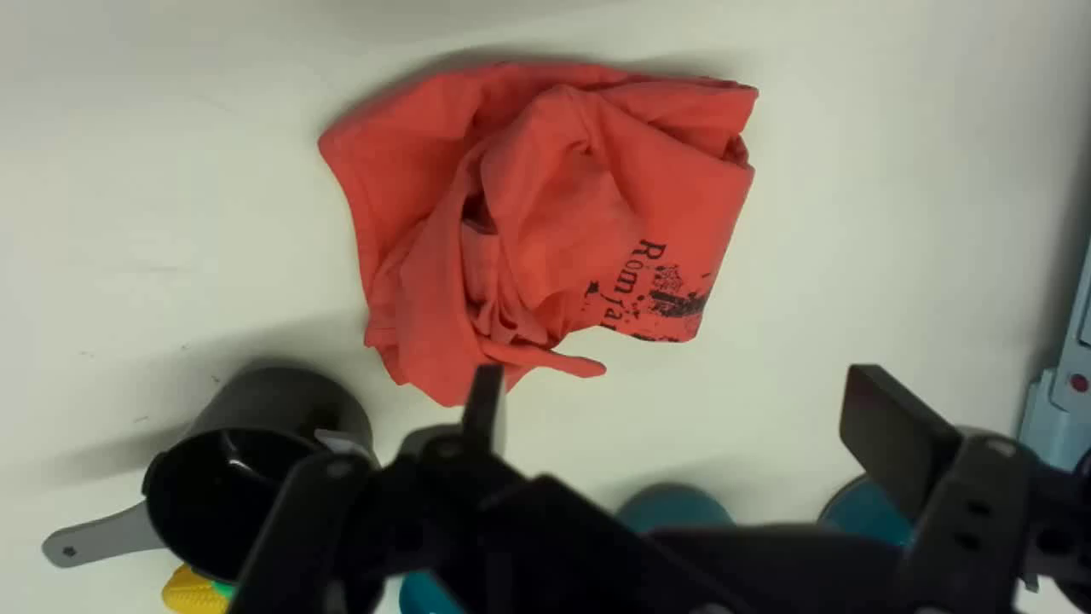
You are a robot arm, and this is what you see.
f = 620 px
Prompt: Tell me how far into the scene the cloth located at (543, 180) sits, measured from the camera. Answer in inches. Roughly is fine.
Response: Approx. 13 in

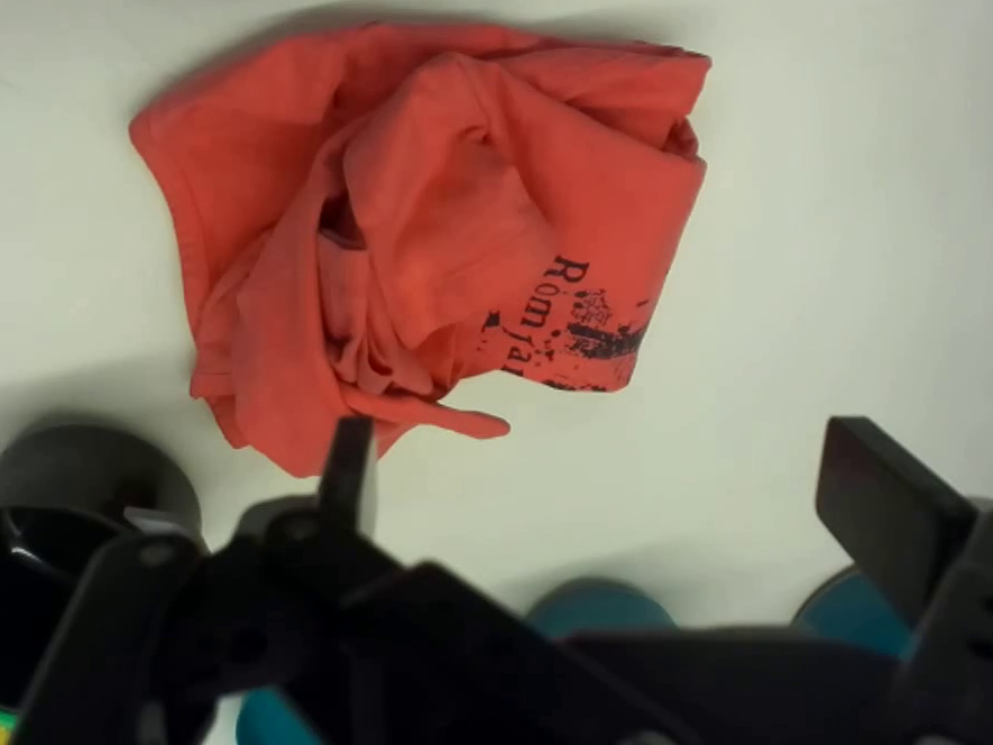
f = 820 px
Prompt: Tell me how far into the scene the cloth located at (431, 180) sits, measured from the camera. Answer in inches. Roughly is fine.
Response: Approx. 13 in

